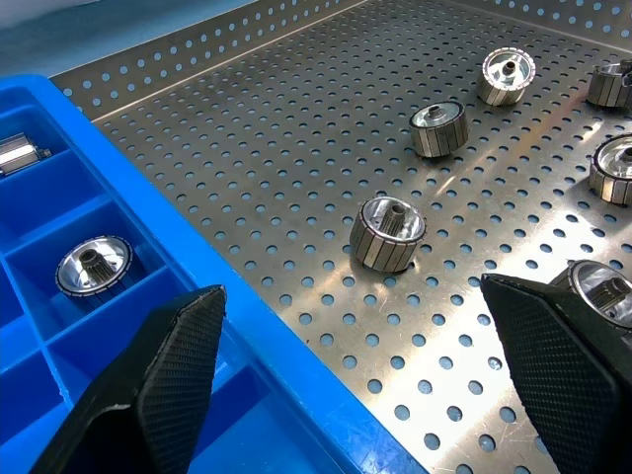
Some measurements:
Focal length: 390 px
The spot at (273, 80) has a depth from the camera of 39 centimeters.
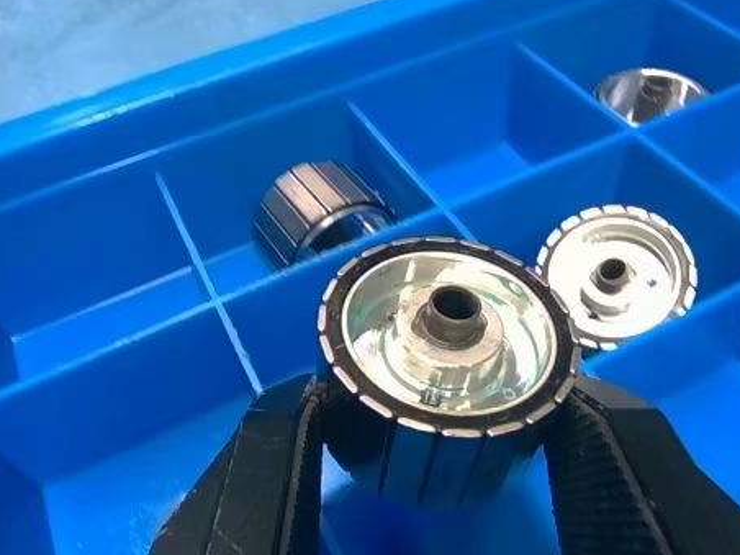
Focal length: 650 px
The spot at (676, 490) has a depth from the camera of 7 centimeters.
